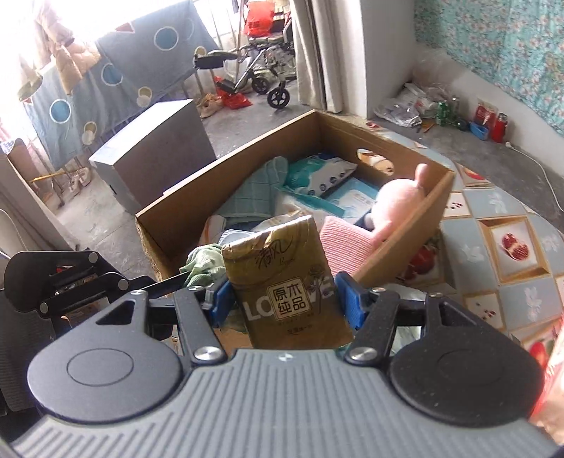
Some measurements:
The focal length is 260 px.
**Question:** Camera-to-surface at [384, 408] range (centimeters)?
**Answer:** It's 4 cm away.

**Question:** Depth of the surface at [61, 217] from the viewer (centimeters)?
**Answer:** 159 cm.

**Question:** Along the viewing direction, how far away is the surface at [86, 129] (centimeters)?
**Answer:** About 167 cm from the camera.

**Question:** From the camera, how far is the surface at [480, 180] (centimeters)?
**Answer:** I'd say 45 cm.

**Question:** Camera distance of the surface at [191, 56] (centimeters)?
**Answer:** Estimated at 188 cm.

**Question:** What's farther from the viewpoint: the surface at [310, 144] or the surface at [159, 176]?
**Answer:** Probably the surface at [159, 176].

